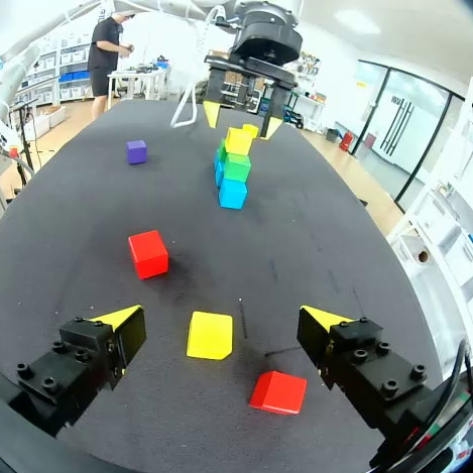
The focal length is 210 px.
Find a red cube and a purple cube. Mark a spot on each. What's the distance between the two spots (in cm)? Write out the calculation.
Red cube: pixel (149, 254), depth ≈ 17.5 cm
Purple cube: pixel (136, 148), depth ≈ 30.0 cm
Gap across the image ≈ 17.5 cm
Depth gap = 30.0 - 17.5 = 12.5 cm
Total distance = √(gap across the image² + depth gap²) = √(17.5² + 12.5²) = 21.5 cm
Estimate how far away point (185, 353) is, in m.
0.15
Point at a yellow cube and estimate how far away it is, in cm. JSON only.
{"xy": [210, 330], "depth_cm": 14.2}
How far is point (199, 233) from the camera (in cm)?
24.6
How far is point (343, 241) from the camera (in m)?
0.30
